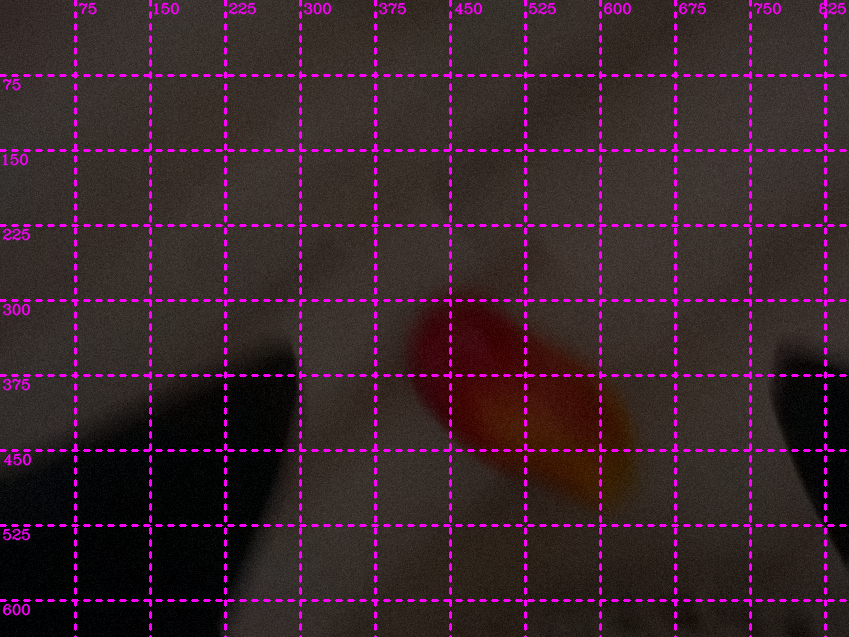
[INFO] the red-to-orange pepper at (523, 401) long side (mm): 117
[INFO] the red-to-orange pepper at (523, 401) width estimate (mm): 58
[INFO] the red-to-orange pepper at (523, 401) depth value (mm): 286
